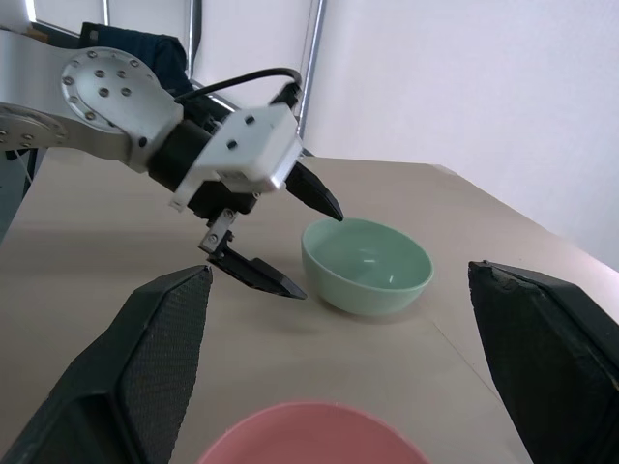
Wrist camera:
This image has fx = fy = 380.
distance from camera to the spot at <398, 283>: 39.0 cm
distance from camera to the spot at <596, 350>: 6.0 cm
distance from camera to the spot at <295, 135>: 21.7 cm
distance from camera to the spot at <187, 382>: 8.2 cm
